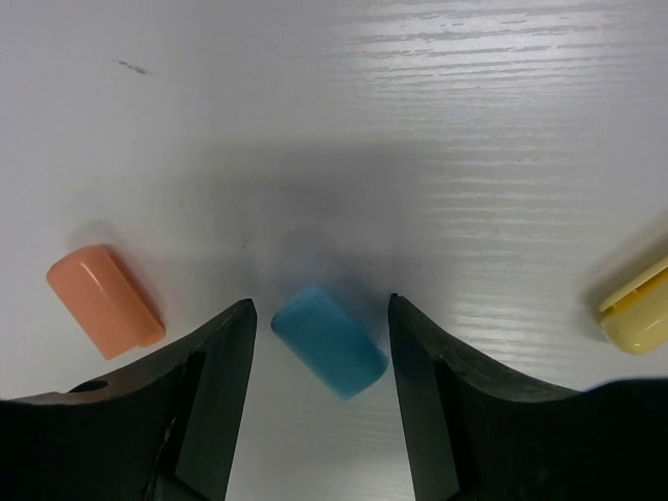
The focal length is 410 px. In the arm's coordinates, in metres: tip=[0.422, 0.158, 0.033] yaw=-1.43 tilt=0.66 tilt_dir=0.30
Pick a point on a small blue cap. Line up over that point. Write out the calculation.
Small blue cap: pixel (329, 339)
Where the gripper would land: (321, 306)
Offset right in the image: about 0.004 m
Offset up in the image: about -0.009 m
Image right, in the arm's axes = (cos(yaw), sin(yaw)) = (cos(-1.43), sin(-1.43)) = (0.140, -0.990)
Image up, in the arm's axes = (-sin(yaw), cos(yaw)) = (0.990, 0.140)
Move = offset right * image right + offset up * image up = 0.004 * (0.140, -0.990) + (-0.009) * (0.990, 0.140) = (-0.008, -0.005) m
New position = tip + move = (0.422, 0.158) + (-0.008, -0.005) = (0.414, 0.153) m
Distance to move = sqrt((-0.008)^2 + (-0.005)^2) = 0.009 m
Lined up before the move (within 0.02 m)? 0.009 < 0.02, so yes
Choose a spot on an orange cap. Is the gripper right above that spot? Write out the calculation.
Orange cap: pixel (104, 301)
Where the gripper would land: (321, 306)
Offset right in the image: about -0.076 m
Offset up in the image: about 0.005 m
Image right, in the arm's axes = (cos(yaw), sin(yaw)) = (cos(-1.43), sin(-1.43)) = (0.140, -0.990)
Image up, in the arm's axes = (-sin(yaw), cos(yaw)) = (0.990, 0.140)
Move = offset right * image right + offset up * image up = -0.076 * (0.140, -0.990) + 0.005 * (0.990, 0.140) = (-0.006, 0.076) m
New position = tip + move = (0.422, 0.158) + (-0.006, 0.076) = (0.416, 0.234) m
Distance to move = sqrt((-0.006)^2 + 0.076^2) = 0.076 m
Lined up (within 0.02 m)? 0.076 >= 0.02, so no
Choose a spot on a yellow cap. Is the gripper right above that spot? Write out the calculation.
Yellow cap: pixel (637, 309)
Where the gripper would land: (321, 306)
Offset right in the image: about 0.100 m
Offset up in the image: about 0.006 m
Image right, in the arm's axes = (cos(yaw), sin(yaw)) = (cos(-1.43), sin(-1.43)) = (0.140, -0.990)
Image up, in the arm's axes = (-sin(yaw), cos(yaw)) = (0.990, 0.140)
Move = offset right * image right + offset up * image up = 0.100 * (0.140, -0.990) + 0.006 * (0.990, 0.140) = (0.020, -0.098) m
New position = tip + move = (0.422, 0.158) + (0.020, -0.098) = (0.442, 0.060) m
Distance to move = sqrt(0.020^2 + (-0.098)^2) = 0.100 m
Lined up (within 0.02 m)? 0.100 >= 0.02, so no
